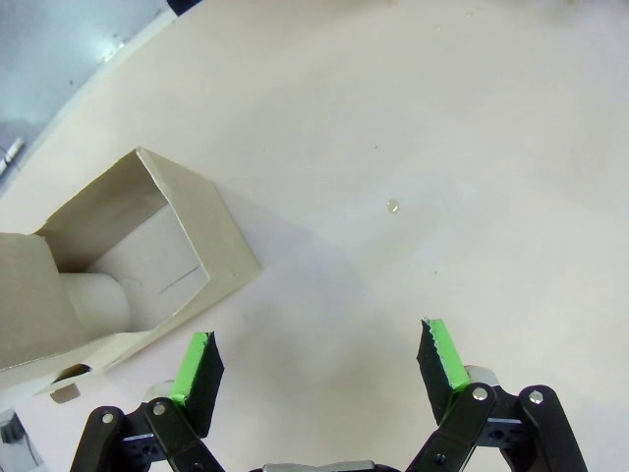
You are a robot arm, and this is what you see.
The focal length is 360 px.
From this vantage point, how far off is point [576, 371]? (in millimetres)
207 mm.

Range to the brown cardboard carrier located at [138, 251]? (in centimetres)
25.9 cm.

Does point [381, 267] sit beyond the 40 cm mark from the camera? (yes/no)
No.

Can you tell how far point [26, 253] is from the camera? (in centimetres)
15.1 cm.

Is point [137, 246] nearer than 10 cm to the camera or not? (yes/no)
No.

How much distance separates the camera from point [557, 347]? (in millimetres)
211 mm.

